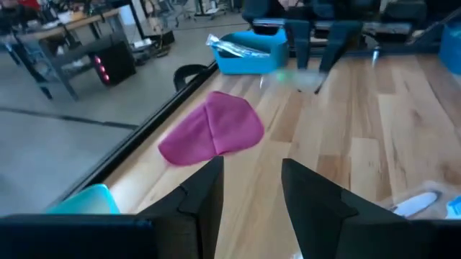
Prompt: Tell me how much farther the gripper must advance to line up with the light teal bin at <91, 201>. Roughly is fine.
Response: 0.13 m

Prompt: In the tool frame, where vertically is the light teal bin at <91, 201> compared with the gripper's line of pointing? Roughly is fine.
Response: 0.12 m down

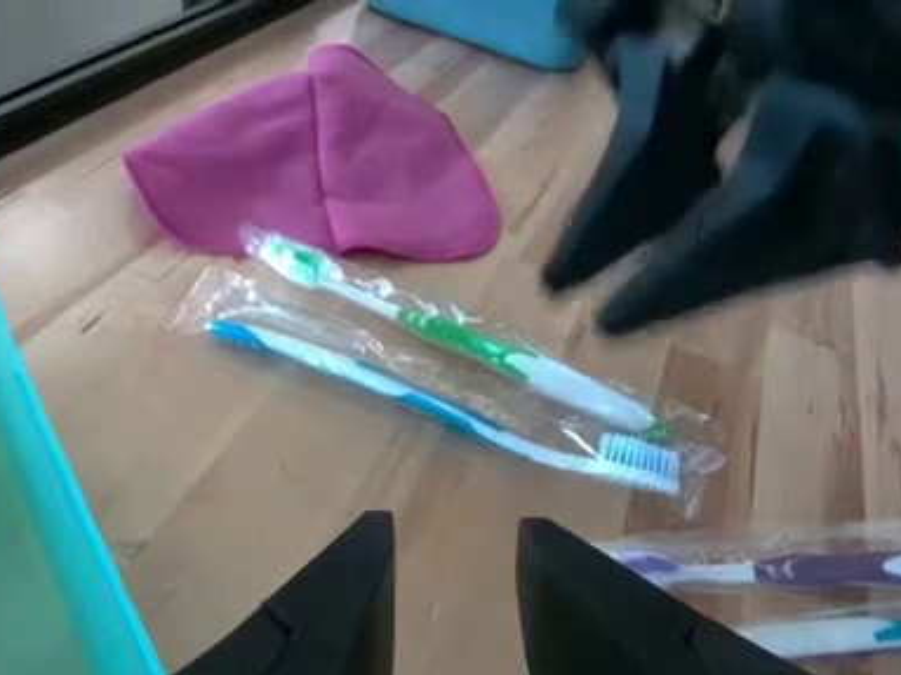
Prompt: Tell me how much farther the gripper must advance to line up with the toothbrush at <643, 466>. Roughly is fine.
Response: 0.16 m

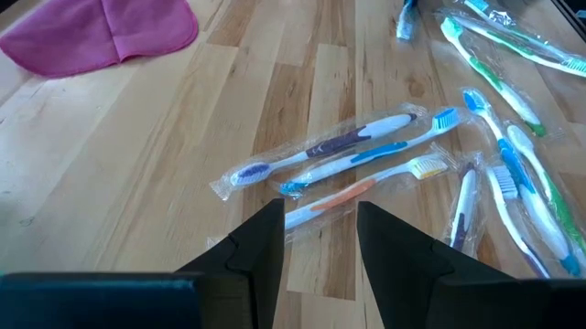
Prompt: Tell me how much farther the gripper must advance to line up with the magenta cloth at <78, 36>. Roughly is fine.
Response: 0.24 m

